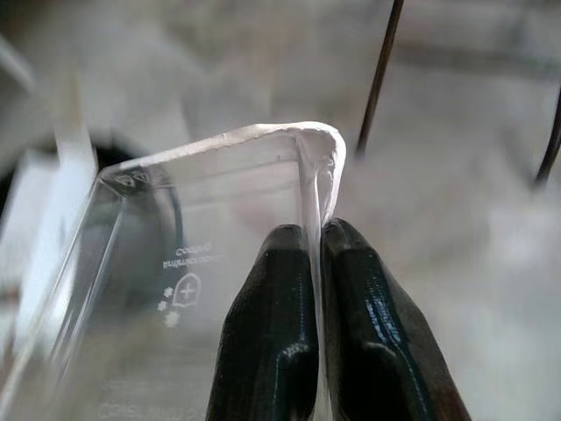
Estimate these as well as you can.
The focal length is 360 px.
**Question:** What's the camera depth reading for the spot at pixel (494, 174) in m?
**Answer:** 0.864 m.

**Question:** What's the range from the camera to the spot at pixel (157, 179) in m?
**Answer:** 0.150 m.

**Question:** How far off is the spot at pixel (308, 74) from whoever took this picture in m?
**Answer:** 0.963 m.

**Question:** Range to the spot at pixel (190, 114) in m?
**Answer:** 0.938 m.

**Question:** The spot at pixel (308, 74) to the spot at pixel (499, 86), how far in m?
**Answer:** 0.497 m.

